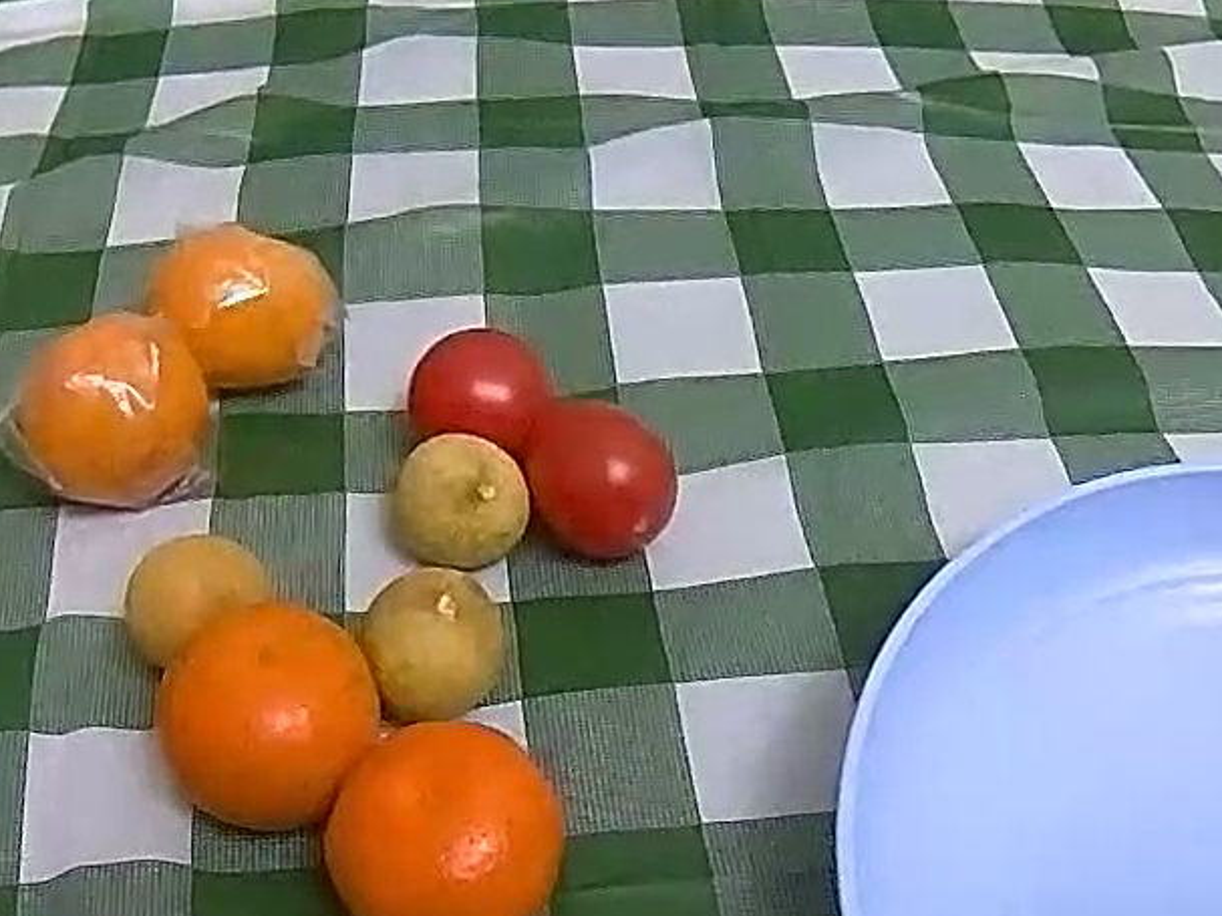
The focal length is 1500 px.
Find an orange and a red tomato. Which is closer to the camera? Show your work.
Orange: at (449, 830), depth ≈ 22.4 cm
Red tomato: at (594, 466), depth ≈ 28.8 cm
Compare the depths: 22.4 < 28.8
Answer: orange
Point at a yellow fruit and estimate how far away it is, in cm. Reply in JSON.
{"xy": [192, 576], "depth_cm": 25.0}
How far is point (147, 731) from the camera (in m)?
0.253
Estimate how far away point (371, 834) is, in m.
0.223
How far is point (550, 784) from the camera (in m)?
0.261
